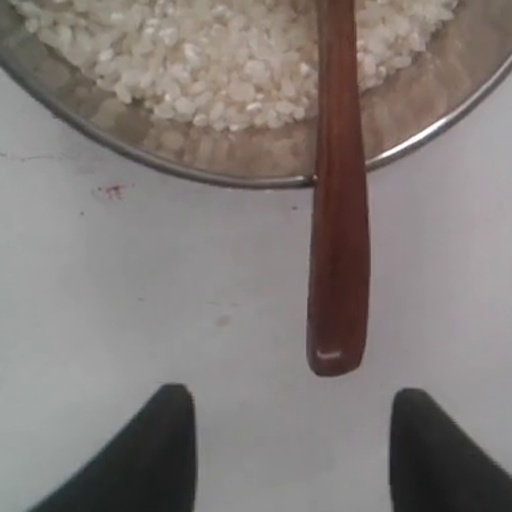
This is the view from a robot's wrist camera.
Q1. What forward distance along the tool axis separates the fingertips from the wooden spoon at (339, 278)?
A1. 5.0 centimetres

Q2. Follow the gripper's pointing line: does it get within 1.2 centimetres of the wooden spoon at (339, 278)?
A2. no

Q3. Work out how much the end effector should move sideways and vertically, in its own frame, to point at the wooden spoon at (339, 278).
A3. 1.0 centimetres to the right, then 2.1 centimetres up

